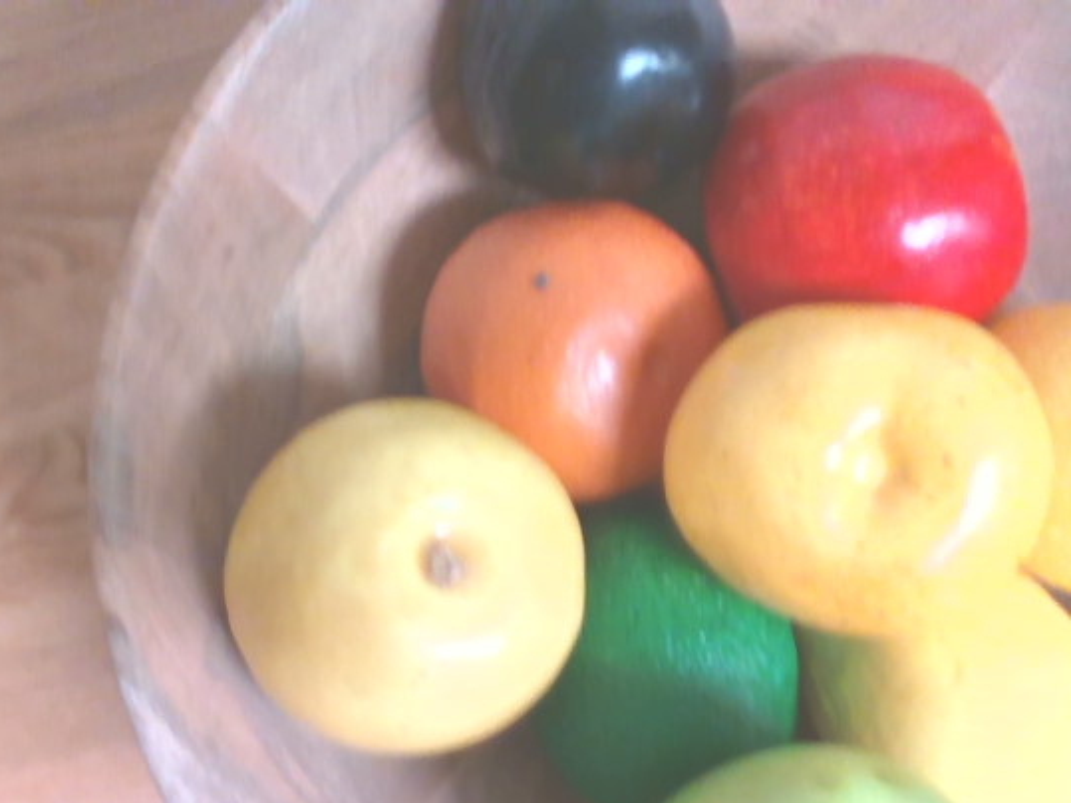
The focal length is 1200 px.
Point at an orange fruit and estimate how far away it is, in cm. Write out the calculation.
Pixel: (577, 348)
Edges: (459, 245), (677, 403)
Size in the image = √((677 − 459)² + (403 − 245)²) = 269 px
Actual size ≈ 6.4 cm
Depth = focal length × actual size ÷ size in the image = 1200 × 6.4 ÷ 269 = 28.6 cm
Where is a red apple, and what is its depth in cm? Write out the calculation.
Pixel: (869, 189)
Edges: (866, 56), (866, 301)
Size in the image = 301 − 56 = 245 px
Actual size ≈ 5.5 cm
Depth = focal length × actual size ÷ size in the image = 1200 × 5.5 ÷ 245 = 26.9 cm
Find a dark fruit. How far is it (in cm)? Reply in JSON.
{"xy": [597, 84], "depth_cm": 25.9}
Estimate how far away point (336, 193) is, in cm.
29.3
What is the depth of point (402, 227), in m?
0.304
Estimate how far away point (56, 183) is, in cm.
36.9
